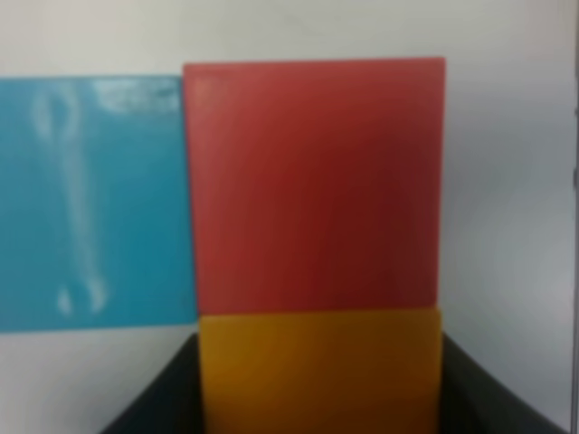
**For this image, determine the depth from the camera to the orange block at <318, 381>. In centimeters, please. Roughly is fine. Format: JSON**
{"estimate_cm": 11}

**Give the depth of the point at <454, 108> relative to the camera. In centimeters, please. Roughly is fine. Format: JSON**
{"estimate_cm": 16}

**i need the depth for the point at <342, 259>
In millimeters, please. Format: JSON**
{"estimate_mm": 106}

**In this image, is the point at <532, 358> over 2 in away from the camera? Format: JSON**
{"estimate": true}

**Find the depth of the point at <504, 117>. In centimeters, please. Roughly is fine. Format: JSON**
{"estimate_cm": 16}

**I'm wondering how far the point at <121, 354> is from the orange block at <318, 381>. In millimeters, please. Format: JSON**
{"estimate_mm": 39}

